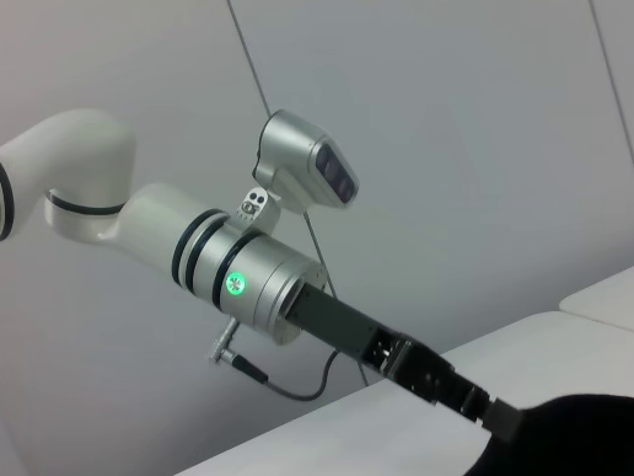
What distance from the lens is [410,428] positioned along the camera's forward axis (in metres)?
0.663

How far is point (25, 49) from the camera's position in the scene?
755mm

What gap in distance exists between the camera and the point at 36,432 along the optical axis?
0.817 metres

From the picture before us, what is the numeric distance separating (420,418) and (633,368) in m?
0.184

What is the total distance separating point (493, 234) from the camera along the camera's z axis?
0.884 m

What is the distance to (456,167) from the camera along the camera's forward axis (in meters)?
0.865

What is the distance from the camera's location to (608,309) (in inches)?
30.45

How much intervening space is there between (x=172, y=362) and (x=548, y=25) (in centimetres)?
57.2

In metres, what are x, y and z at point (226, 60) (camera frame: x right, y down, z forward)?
(-0.097, -0.190, 0.798)

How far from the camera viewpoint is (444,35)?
839 mm

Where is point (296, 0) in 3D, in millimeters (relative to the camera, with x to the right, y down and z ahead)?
(-22, -254, 803)

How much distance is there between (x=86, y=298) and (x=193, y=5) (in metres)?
0.333

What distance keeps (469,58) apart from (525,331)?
310 millimetres

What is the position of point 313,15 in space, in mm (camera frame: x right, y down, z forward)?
(-3, -240, 809)

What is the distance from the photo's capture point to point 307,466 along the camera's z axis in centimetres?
65.7

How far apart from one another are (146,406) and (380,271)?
30.7 cm

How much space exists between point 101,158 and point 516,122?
525mm

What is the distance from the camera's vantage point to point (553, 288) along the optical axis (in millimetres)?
907
